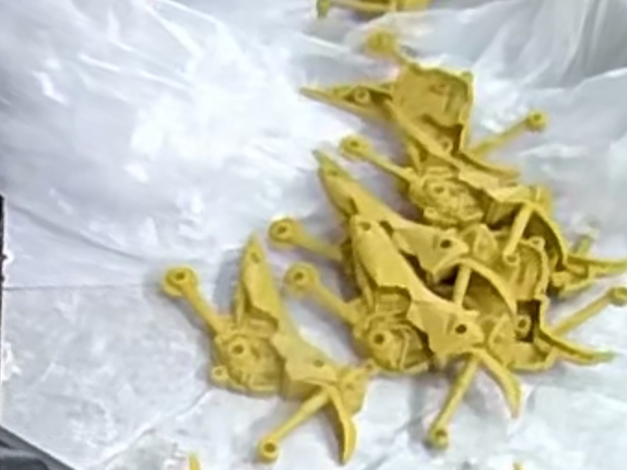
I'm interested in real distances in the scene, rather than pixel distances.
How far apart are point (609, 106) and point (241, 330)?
19.0 centimetres

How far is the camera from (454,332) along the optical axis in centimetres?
39.0

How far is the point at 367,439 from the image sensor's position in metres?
0.380

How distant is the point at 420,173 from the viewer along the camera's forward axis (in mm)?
449

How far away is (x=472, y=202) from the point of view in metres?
0.439

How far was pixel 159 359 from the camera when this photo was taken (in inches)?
15.42

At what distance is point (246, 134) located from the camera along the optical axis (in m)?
0.441

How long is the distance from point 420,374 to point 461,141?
4.74 inches

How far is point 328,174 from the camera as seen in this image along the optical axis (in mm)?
449

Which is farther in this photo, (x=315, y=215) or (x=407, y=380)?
(x=315, y=215)

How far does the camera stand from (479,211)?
438mm

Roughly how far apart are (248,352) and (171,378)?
0.030 meters

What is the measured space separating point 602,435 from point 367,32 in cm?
21.9

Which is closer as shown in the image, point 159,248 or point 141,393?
point 141,393

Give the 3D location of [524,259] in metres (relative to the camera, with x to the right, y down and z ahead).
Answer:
(0.082, 0.010, 0.424)

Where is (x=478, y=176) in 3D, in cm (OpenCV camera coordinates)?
(6.8, -2.4, 45.0)

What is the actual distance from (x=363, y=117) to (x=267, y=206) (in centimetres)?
6.8

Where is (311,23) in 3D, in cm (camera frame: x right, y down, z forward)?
(-0.2, -10.0, 51.3)

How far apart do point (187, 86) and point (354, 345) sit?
0.397ft

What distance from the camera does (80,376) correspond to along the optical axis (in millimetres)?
381
